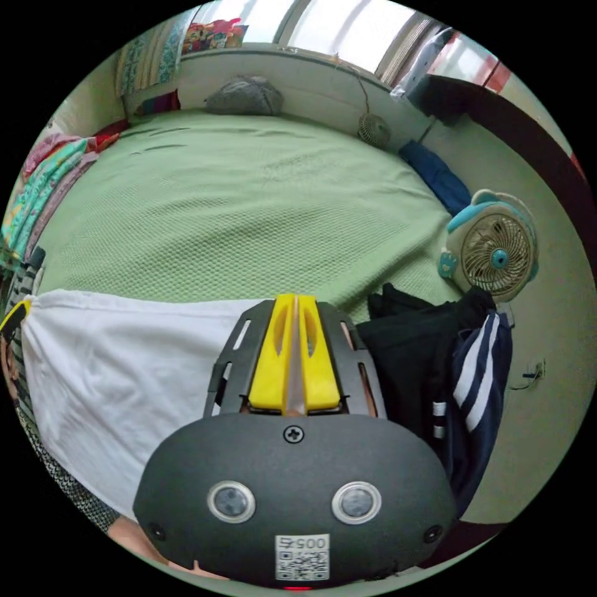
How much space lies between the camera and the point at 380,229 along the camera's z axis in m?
0.305

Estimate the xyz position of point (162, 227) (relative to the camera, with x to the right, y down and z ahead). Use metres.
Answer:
(-0.200, -0.108, 0.192)

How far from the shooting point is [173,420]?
4.63 inches

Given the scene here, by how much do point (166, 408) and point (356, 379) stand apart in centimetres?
17.6

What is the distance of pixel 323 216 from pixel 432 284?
25.5 cm

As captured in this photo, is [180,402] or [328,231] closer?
[180,402]

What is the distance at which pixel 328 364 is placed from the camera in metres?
0.073

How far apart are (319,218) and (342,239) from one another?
5.3cm

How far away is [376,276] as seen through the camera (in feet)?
0.727

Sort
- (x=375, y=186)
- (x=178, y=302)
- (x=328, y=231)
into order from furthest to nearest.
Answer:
(x=375, y=186)
(x=328, y=231)
(x=178, y=302)

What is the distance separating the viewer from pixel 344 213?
0.293 metres

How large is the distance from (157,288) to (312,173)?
38.9cm

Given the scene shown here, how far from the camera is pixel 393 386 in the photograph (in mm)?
109

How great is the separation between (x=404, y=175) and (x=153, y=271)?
90.5cm

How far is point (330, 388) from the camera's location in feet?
0.208

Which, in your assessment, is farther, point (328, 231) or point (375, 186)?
point (375, 186)

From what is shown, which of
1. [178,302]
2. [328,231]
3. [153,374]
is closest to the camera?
[153,374]

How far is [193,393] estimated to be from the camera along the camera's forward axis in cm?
13.2

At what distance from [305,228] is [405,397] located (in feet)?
0.811

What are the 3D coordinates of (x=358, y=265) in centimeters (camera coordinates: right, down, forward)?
(8.3, -5.0, 23.3)

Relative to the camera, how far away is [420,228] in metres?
0.332

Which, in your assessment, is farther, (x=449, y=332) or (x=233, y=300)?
(x=233, y=300)

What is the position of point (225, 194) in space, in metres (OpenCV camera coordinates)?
(-0.125, -0.179, 0.243)
